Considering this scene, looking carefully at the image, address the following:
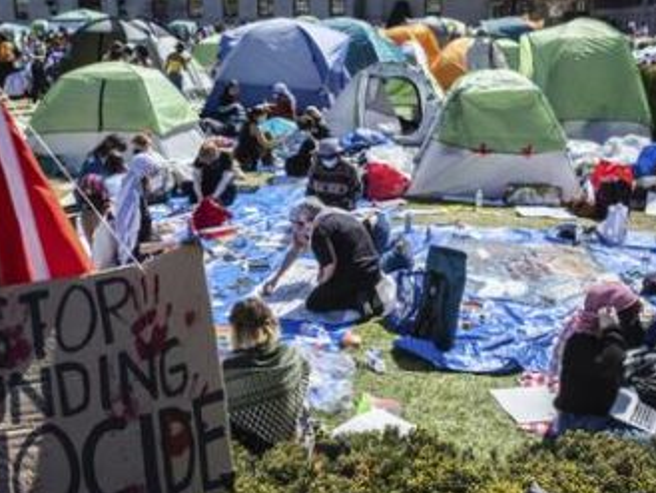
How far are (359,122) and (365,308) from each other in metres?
7.70

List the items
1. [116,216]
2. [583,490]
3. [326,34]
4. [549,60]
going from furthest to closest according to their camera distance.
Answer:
1. [326,34]
2. [549,60]
3. [116,216]
4. [583,490]

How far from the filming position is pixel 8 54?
21.3 metres

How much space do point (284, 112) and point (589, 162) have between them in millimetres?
5726

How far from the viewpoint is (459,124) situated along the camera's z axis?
10821 millimetres

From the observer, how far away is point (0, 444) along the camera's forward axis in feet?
10.2

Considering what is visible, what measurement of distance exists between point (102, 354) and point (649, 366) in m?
3.51

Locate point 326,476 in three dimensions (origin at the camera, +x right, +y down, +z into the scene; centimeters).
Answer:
(-1, 89, 322)

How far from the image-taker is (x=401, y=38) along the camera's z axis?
22.9 m

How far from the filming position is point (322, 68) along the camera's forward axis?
16.5 m

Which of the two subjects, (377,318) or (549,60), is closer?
(377,318)

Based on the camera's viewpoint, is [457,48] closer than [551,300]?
No

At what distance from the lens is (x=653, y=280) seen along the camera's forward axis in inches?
258

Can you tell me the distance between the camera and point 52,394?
318 centimetres

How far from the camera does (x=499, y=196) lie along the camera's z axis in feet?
35.9

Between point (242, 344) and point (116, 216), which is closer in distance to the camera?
point (242, 344)

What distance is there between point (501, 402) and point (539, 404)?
0.25 meters

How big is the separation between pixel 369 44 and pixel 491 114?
8.06 meters

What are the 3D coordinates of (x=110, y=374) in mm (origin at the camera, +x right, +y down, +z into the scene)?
(-841, 492, 3207)

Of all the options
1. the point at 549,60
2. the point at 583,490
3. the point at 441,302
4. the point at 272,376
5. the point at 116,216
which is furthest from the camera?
the point at 549,60

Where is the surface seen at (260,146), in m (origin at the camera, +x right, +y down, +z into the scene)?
(-1.07, -1.58, 12.95)

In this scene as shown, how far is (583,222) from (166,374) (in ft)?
25.4

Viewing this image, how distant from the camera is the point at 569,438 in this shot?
347 centimetres
